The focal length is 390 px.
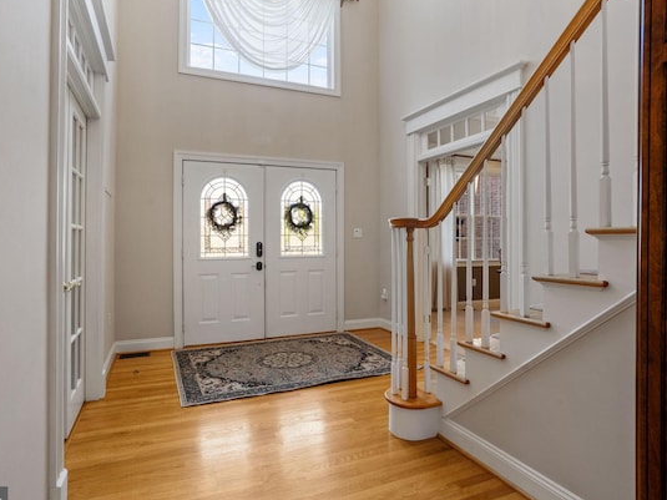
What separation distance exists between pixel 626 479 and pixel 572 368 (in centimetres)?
40

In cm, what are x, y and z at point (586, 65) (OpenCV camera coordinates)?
(168, -123, 266)

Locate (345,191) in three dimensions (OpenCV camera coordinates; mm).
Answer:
(152, -748, 4979)

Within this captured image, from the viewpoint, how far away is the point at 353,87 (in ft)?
16.5

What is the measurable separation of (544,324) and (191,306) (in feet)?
11.7

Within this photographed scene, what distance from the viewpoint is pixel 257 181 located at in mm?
4524

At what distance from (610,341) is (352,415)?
1.60 meters

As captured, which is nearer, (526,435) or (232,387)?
(526,435)

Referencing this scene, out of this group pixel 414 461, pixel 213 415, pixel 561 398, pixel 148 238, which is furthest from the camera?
pixel 148 238

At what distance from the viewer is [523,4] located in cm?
315

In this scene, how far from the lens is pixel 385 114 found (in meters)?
5.01

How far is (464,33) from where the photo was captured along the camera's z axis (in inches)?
147

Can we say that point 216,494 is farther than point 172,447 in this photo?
No

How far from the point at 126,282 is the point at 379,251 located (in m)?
3.01

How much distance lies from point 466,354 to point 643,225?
144cm

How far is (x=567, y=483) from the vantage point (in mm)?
1651

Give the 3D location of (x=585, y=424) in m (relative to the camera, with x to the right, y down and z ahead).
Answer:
(1.00, 0.69, 1.59)

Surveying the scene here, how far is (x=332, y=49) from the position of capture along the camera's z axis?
4959 mm

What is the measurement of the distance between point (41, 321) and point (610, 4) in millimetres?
3542

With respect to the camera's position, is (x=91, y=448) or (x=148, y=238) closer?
(x=91, y=448)

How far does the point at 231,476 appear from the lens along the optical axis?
1898mm

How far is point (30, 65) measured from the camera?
4.13 feet

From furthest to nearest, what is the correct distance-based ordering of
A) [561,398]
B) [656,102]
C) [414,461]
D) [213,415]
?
[213,415] > [414,461] > [561,398] > [656,102]
